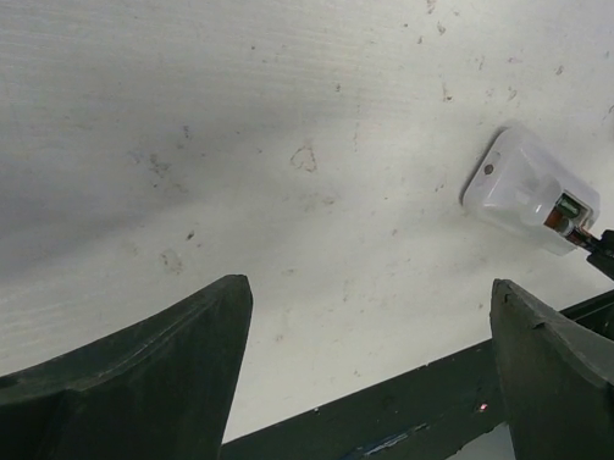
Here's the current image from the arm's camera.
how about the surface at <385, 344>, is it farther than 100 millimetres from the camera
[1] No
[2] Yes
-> 2
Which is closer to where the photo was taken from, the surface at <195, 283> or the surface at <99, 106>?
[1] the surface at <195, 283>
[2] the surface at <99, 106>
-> 2
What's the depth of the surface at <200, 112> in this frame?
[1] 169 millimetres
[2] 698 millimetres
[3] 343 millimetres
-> 1
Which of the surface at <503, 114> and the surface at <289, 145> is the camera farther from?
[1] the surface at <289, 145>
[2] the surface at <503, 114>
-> 2
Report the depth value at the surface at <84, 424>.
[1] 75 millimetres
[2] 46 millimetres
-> 1
